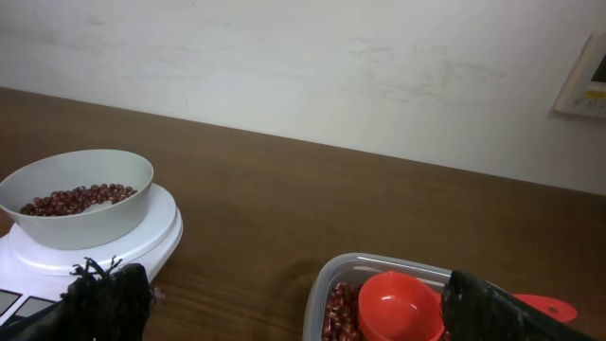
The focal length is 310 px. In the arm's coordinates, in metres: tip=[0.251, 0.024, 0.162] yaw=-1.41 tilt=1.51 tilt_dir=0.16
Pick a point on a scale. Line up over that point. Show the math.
Scale: at (36, 266)
Going straight down, the gripper lands: below the picture
Gap right in the picture ≈ -0.210 m
Gap up in the picture ≈ 0.118 m
Picture right, in the arm's axes = (cos(yaw), sin(yaw)) = (cos(-1.41), sin(-1.41)) = (0.160, -0.987)
Picture up, in the arm's axes = (-sin(yaw), cos(yaw)) = (0.987, 0.160)
Move = gap right · picture right + gap up · picture up = -0.210 · (0.160, -0.987) + 0.118 · (0.987, 0.160) = (0.083, 0.226) m
New position = tip + move = (0.251, 0.024) + (0.083, 0.226) = (0.334, 0.250) m
Length of the move = √(0.083² + 0.226²) = 0.241 m
Already lined up (within 0.02 m)? 0.241 ≥ 0.02, so no
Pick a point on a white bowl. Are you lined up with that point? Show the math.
White bowl: at (87, 169)
Going straight down, the gripper lands: below the picture
Gap right in the picture ≈ -0.224 m
Gap up in the picture ≈ 0.224 m
Picture right, in the arm's axes = (cos(yaw), sin(yaw)) = (cos(-1.41), sin(-1.41)) = (0.160, -0.987)
Picture up, in the arm's axes = (-sin(yaw), cos(yaw)) = (0.987, 0.160)
Move = gap right · picture right + gap up · picture up = -0.224 · (0.160, -0.987) + 0.224 · (0.987, 0.160) = (0.185, 0.257) m
New position = tip + move = (0.251, 0.024) + (0.185, 0.257) = (0.436, 0.281) m
Length of the move = √(0.185² + 0.257²) = 0.317 m
Lined up (within 0.02 m)? 0.317 ≥ 0.02, so no
